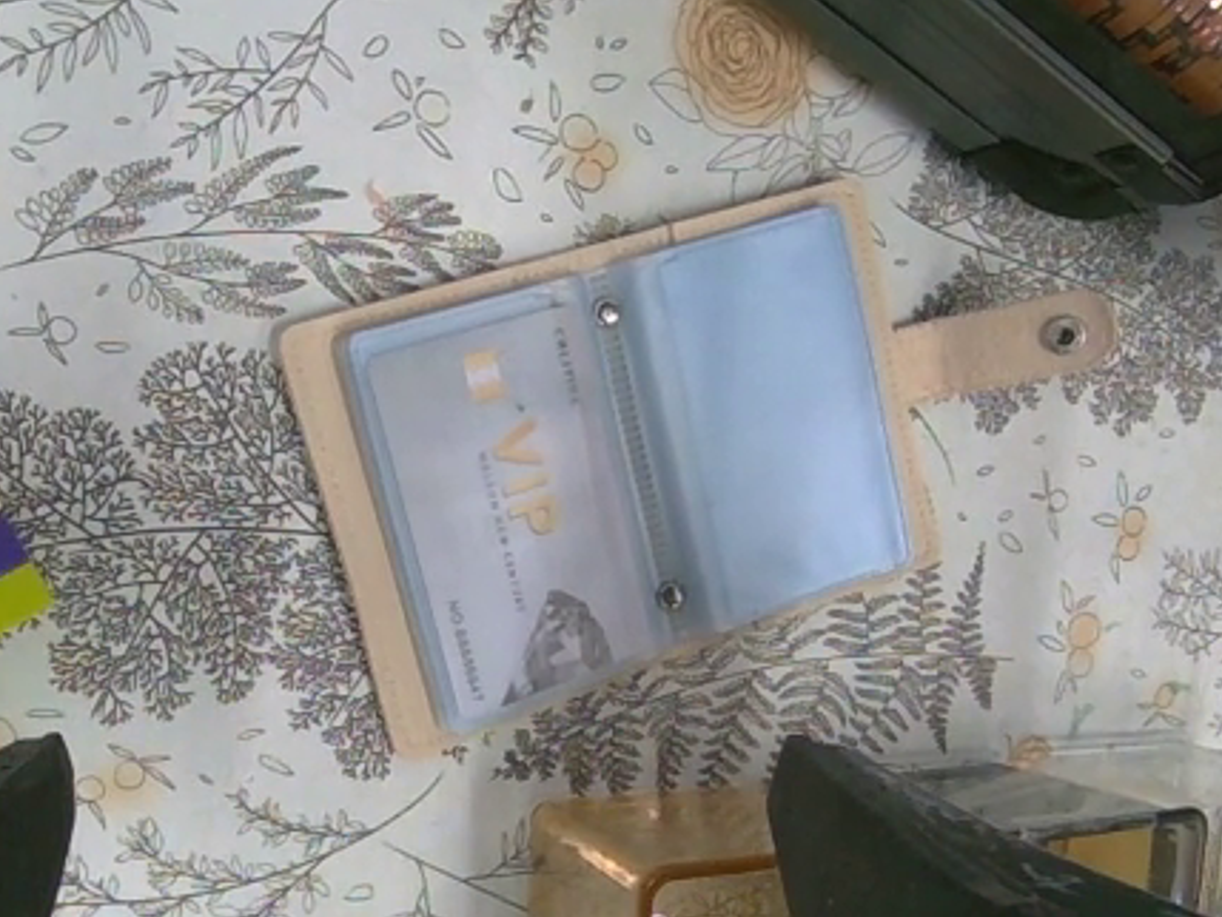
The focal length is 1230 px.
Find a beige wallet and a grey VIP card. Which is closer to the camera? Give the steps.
Beige wallet: at (967, 354), depth ≈ 32.2 cm
Grey VIP card: at (514, 505), depth ≈ 28.6 cm
Depths: 28.6 < 32.2
Closer to the camera: grey VIP card
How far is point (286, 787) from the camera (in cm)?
28.6
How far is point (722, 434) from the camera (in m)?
0.300
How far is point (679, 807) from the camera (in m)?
0.314
